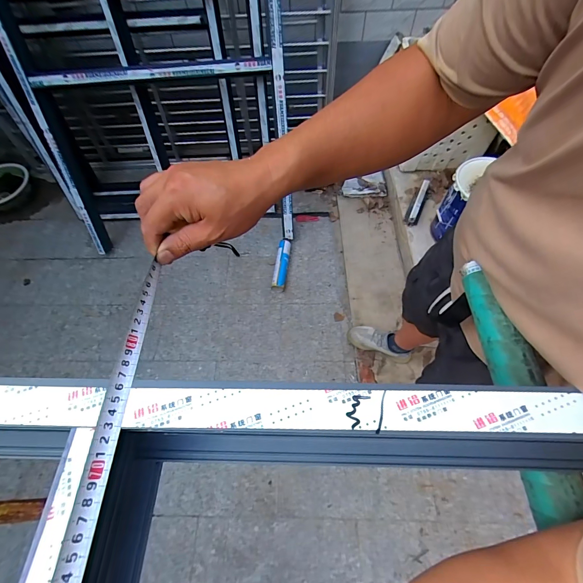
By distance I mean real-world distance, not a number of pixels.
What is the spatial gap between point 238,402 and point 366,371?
3.962 feet

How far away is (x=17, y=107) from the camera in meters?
1.609

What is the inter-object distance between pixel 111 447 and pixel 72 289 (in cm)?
181.1

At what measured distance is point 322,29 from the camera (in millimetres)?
1756

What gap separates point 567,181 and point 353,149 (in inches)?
7.41

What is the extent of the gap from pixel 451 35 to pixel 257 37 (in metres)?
1.631

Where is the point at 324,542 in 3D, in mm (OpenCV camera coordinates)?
(119, 901, 1111)

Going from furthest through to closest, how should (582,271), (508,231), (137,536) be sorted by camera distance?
(508,231) > (137,536) > (582,271)

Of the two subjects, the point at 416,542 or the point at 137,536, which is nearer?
the point at 137,536

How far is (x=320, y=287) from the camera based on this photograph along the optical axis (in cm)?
161.8

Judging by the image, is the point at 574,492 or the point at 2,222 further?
the point at 2,222

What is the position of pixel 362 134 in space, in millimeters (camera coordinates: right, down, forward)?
(76, -166, 328)

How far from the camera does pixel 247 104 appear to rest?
191.7cm

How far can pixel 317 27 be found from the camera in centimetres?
174.3

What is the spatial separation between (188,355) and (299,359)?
52.3cm

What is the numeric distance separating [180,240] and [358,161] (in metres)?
0.215

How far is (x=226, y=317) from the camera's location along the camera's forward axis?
1.546m

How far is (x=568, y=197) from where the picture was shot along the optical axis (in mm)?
253

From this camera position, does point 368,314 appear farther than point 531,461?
Yes

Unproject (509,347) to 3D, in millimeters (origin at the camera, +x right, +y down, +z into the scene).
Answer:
(257, 66, 365)

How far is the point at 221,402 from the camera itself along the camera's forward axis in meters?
0.254

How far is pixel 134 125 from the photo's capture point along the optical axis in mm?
2064

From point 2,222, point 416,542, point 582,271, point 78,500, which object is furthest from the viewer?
point 2,222
